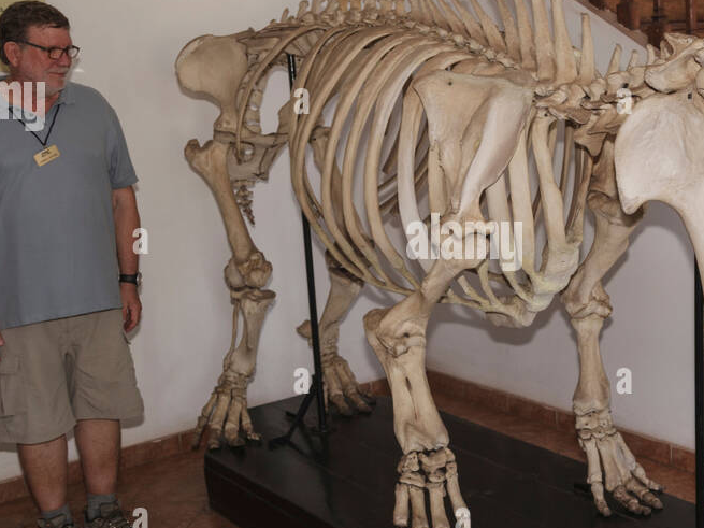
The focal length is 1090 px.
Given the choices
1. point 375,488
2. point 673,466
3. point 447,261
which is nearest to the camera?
point 447,261

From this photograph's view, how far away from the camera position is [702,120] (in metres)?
2.62

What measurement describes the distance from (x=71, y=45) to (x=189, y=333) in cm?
191

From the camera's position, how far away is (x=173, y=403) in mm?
6023

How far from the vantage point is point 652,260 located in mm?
5153

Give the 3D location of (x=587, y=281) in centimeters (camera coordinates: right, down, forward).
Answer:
(86, 6, 391)

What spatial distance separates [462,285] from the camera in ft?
12.3

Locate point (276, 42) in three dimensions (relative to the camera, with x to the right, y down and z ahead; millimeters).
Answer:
(-334, -1002, 5031)

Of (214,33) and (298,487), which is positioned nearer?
(298,487)

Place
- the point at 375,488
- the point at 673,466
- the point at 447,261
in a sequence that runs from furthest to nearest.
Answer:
the point at 673,466 → the point at 375,488 → the point at 447,261

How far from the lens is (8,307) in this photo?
446 centimetres

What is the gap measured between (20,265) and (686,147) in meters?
2.79

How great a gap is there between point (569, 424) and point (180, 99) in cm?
272

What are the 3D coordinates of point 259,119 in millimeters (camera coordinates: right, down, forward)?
(-446, -704, 5439)

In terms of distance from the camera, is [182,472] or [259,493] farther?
[182,472]

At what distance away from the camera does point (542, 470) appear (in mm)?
4364

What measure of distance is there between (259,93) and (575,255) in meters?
2.23

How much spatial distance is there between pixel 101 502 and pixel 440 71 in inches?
100

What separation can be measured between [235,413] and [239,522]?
1.88ft

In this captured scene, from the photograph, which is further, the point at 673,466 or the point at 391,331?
the point at 673,466

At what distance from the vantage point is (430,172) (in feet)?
11.8

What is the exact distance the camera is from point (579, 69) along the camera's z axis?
3387 mm

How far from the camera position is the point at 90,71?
18.2ft
